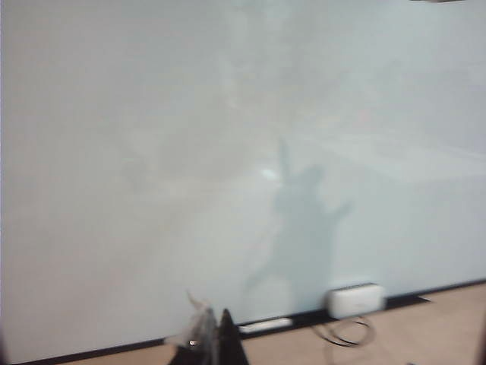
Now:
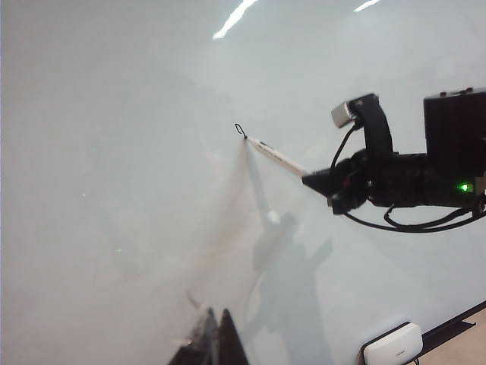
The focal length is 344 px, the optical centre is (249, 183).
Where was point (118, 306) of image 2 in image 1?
[142, 199]
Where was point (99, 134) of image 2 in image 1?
[161, 46]
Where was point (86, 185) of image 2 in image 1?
[140, 89]
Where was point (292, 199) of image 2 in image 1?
[308, 152]
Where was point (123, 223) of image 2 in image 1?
[163, 131]
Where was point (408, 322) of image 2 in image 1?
[373, 283]
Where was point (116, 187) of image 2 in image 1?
[164, 98]
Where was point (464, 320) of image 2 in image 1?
[419, 295]
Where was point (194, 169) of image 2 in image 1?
[232, 101]
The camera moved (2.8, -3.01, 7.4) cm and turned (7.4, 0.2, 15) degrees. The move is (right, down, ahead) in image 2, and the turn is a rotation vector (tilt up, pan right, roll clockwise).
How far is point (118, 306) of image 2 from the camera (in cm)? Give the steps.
Match in image 1: (142, 199)
Lens distortion: small
Without the rotation = (142, 199) rotated by (-7.4, -0.2, -15) degrees = (152, 272)
Parallax in x = 152 - 118 = 34 px
Pixels from centre = 152 - 249 = -97 px
Depth = (focal length * move right - pixels from centre * move ahead) / parallax = (344 * 2.8 - (-97) * 7.4) / 34 = (963.2 - (-717.8)) / 34 = 1681 / 34 = 49.4 cm
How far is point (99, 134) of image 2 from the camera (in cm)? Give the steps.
Match in image 1: (161, 46)
Lens distortion: small
Without the rotation = (161, 46) rotated by (-7.4, -0.2, -15) degrees = (137, 121)
Parallax in x = 137 - 99 = 38 px
Pixels from centre = 137 - 249 = -112 px
Depth = (focal length * move right - pixels from centre * move ahead) / parallax = (344 * 2.8 - (-112) * 7.4) / 38 = (963.2 - (-828.8)) / 38 = 1792 / 38 = 47.2 cm
